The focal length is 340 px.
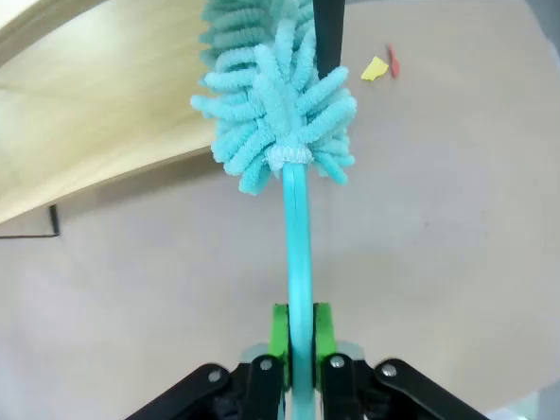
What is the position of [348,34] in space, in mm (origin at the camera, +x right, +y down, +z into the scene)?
(84, -216, 382)

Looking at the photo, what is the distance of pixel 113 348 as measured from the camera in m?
0.440

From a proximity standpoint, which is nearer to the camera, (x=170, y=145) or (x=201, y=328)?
(x=170, y=145)

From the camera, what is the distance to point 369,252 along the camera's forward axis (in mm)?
370

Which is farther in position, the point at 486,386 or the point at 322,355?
the point at 486,386

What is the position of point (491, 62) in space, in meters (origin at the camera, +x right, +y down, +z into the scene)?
(0.258, -0.182, 0.341)

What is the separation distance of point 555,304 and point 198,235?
0.457 metres

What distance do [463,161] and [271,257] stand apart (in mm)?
245

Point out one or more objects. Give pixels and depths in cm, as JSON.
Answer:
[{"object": "fluffy duster", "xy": [273, 131], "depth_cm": 13.2}]

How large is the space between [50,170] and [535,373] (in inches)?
23.43

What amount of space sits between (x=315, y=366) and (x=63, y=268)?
0.498m

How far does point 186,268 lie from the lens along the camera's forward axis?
1.364 ft

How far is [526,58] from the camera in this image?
12.98 inches

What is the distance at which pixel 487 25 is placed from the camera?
0.341 metres

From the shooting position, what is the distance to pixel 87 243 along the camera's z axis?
0.453 meters

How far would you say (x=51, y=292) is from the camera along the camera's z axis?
1.540ft

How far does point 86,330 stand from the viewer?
0.451m

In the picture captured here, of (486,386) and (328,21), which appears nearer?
(328,21)
